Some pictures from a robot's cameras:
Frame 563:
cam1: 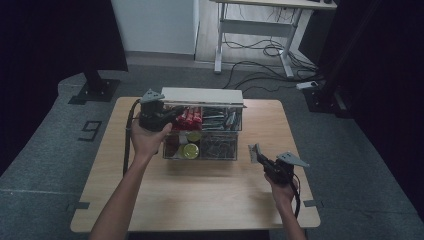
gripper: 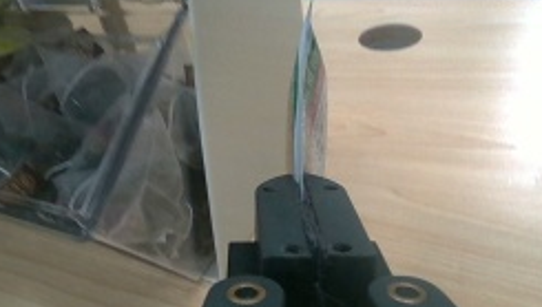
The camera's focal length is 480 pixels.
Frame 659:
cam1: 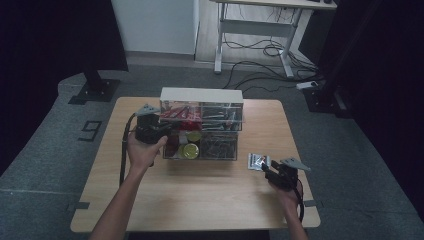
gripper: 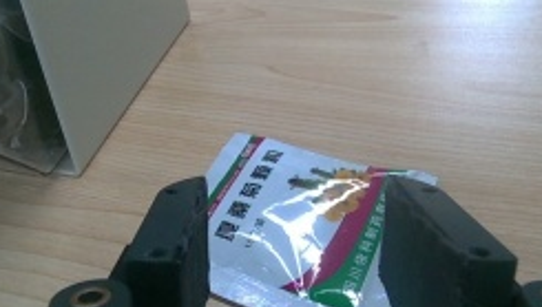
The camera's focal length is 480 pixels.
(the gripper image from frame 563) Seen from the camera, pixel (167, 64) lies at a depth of 0.178 metres.
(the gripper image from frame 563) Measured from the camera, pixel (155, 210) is 0.185 metres away.
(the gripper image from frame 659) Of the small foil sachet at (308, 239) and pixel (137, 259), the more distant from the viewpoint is the small foil sachet at (308, 239).
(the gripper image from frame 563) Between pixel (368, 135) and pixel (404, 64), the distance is 0.090 metres.
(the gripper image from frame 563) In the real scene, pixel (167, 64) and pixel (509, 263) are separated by 0.168 metres, point to point.
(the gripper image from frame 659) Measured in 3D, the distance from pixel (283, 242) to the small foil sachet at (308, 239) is 0.008 metres.
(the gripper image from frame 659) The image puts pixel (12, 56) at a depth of 0.174 metres.
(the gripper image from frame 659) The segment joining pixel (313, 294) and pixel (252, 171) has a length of 0.057 metres.
